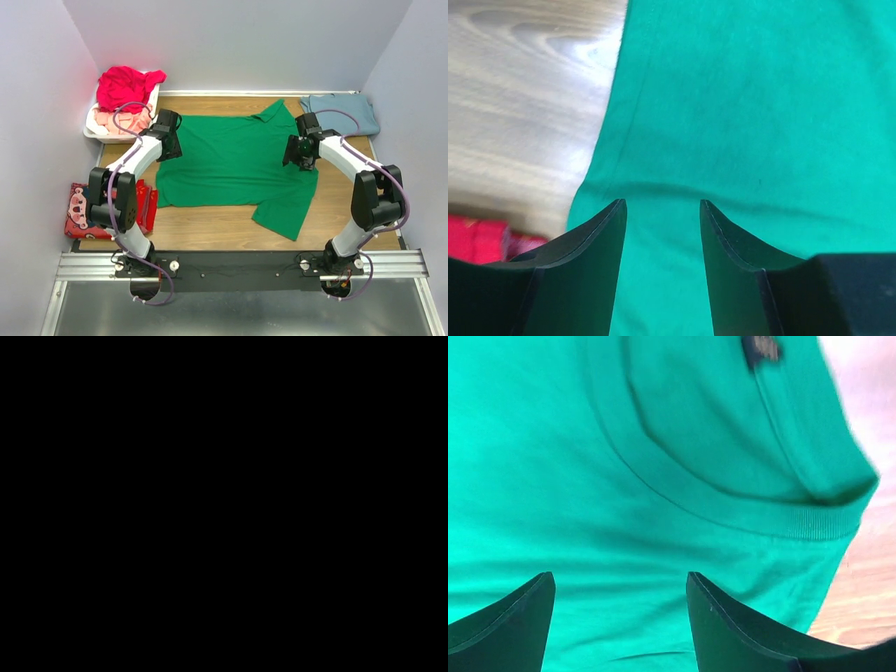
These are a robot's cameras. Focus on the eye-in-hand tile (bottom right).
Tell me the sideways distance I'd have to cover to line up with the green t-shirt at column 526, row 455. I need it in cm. Left by 5.0 cm.
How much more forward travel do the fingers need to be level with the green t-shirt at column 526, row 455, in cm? 6.8 cm.
